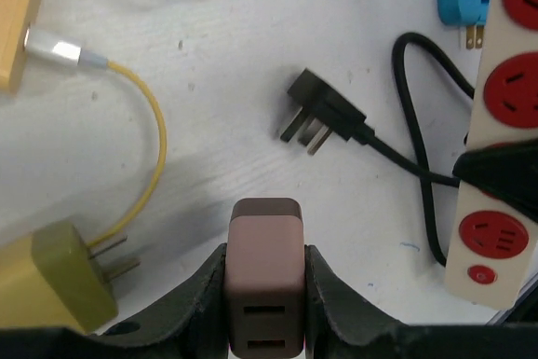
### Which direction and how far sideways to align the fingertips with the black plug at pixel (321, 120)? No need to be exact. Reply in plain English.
Laterally, the black plug at pixel (321, 120) lies away from the gripper tips by 0.02 metres right.

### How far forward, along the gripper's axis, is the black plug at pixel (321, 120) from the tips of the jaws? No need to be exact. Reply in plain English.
In the gripper's forward direction, the gap from the tips to the black plug at pixel (321, 120) measures 0.06 metres.

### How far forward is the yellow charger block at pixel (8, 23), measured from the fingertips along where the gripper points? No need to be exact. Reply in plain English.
Along the tool axis, the yellow charger block at pixel (8, 23) sits beyond the tool tip by 0.03 metres.

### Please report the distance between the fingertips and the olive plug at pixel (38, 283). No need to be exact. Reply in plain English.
The straight-line distance between the gripper tips and the olive plug at pixel (38, 283) is 0.08 metres.

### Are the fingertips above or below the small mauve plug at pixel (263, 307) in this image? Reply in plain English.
The fingertips appear above the small mauve plug at pixel (263, 307) in the image.

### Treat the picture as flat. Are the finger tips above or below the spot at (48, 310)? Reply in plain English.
The finger tips appear above the spot at (48, 310) in the picture.

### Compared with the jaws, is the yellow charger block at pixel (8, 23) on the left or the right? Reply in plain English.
Relative to my fingers, the yellow charger block at pixel (8, 23) is on my left.

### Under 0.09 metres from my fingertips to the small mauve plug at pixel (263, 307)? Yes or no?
yes

